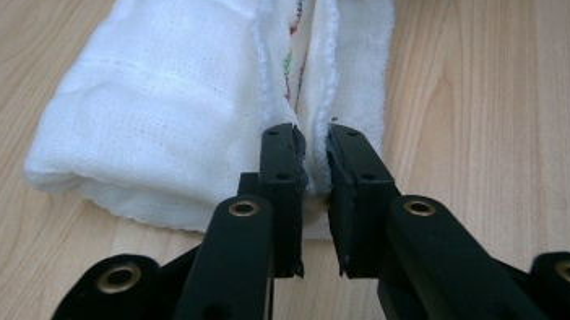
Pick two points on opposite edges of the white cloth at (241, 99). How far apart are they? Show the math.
True size: about 13.2 cm
Edges: (52, 99), (382, 99)
Size in the image = 382 - 52 = 330 px
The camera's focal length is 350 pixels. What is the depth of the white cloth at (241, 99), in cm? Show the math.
Distance = focal length * true size / size in the image = 350 * 13.2 / 330 = 14.0 cm
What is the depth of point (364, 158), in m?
0.088
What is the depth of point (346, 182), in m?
0.082
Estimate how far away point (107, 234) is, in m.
0.141
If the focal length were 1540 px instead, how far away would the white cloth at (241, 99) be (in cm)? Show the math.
Distance = focal length * true size / size in the image = 1540 * 13.2 / 330 = 61.6 cm
